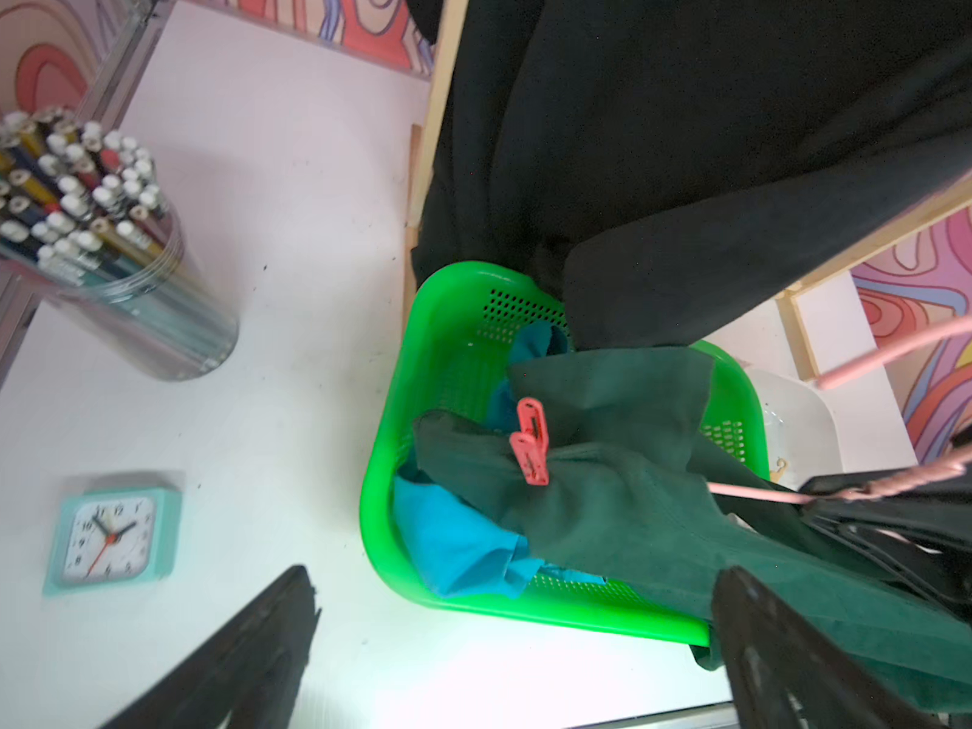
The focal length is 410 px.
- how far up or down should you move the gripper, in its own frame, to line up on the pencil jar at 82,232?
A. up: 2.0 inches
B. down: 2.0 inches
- A
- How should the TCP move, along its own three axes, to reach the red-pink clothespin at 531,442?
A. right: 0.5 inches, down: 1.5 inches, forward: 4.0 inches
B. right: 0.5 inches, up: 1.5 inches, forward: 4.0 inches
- A
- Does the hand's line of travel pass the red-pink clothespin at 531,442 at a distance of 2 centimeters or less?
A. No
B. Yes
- A
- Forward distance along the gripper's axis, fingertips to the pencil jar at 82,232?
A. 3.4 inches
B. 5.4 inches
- B
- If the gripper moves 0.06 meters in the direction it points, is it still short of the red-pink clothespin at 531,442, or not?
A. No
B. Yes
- B
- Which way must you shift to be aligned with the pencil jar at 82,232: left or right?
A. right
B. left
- B
